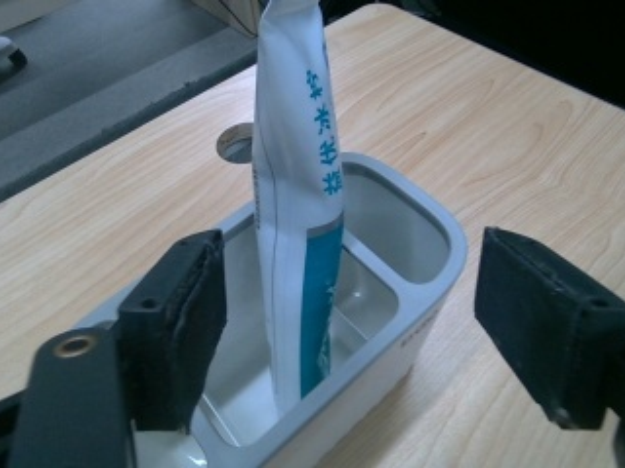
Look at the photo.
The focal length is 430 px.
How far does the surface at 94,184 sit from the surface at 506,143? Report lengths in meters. 0.329 m
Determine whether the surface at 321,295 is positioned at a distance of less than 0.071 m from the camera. nope
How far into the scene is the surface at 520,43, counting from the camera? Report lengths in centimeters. 121.9 cm
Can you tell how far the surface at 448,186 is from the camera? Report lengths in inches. 12.4 in
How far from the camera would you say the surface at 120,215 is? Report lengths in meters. 0.316 m
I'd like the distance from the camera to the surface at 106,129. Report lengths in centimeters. 126.3 cm
